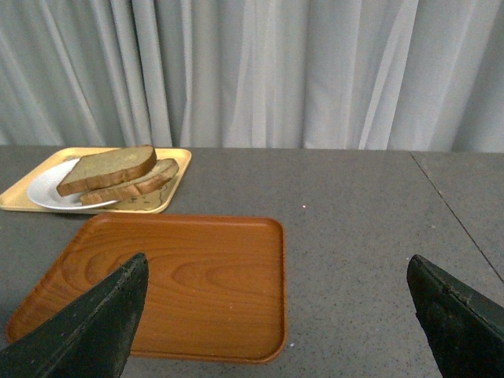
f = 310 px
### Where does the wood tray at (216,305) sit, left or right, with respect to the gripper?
Left

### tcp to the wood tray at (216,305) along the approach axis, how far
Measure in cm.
About 17.7 centimetres

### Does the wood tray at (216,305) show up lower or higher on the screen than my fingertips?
Lower

